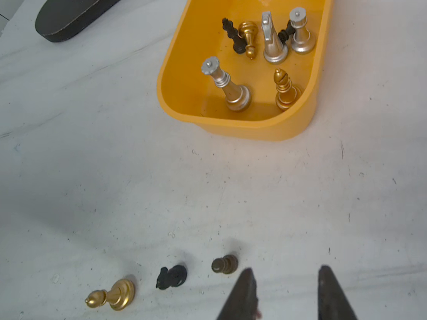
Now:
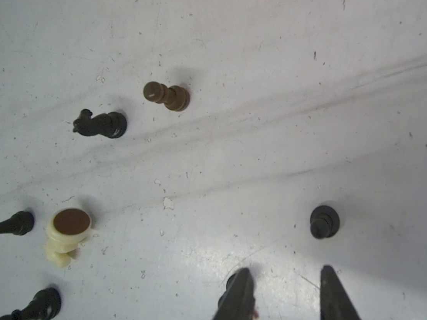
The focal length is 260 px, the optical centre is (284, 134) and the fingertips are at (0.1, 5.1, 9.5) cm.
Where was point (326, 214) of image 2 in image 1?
out of view
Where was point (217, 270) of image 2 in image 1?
out of view
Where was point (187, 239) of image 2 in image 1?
out of view
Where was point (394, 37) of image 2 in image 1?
[382, 249]
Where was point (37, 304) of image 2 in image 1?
out of view
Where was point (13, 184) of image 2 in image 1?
[80, 309]
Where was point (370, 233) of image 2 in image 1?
out of view
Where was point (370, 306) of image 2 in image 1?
out of view
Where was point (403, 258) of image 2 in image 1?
out of view
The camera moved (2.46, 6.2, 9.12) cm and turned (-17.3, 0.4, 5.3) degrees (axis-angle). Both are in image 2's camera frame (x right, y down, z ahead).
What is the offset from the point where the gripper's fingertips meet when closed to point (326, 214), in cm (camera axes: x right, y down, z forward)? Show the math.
In image 1: out of view, so can't triangulate
Estimated depth ≈ 13.6 cm
Right of the camera ≈ 2.2 cm
Down from the camera ≈ 3.9 cm
Offset = (right, down, depth) - fingertips = (2.2, 3.9, 13.6) - (0.1, 5.1, 9.5) = (2.1, -1.2, 4.1) cm
Between the fingers? no
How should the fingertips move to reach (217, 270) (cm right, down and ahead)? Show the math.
In image 1: out of view, so can't triangulate
Estimated depth ≈ 15.7 cm
Right of the camera ≈ -4.0 cm
Down from the camera ≈ 7.7 cm
Offset = (right, down, depth) - fingertips = (-4.0, 7.7, 15.7) - (0.1, 5.1, 9.5) = (-4.1, 2.6, 6.2) cm
Between the fingers? no
